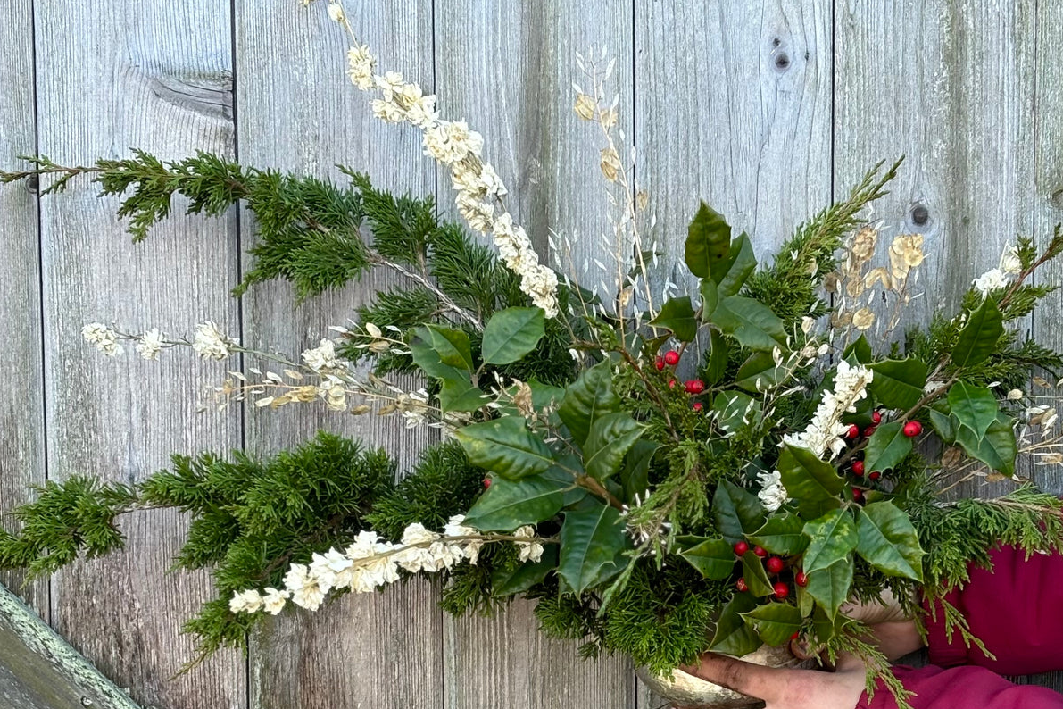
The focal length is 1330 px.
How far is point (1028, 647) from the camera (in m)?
1.453
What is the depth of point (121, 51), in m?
1.527
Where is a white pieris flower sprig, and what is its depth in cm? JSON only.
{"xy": [449, 154], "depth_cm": 119.4}
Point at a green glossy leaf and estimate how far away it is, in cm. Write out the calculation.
Position in the image: (517, 503)
Opposite edges: (464, 517), (563, 491)
Span in the image = √((563 − 464)² + (517 − 491)²) = 102 px
Physical span ≈ 8.7 cm
Depth = focal length × physical span / span in the image = 1330 × 8.7 / 102 = 113.4 cm
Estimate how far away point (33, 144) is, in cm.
153.3
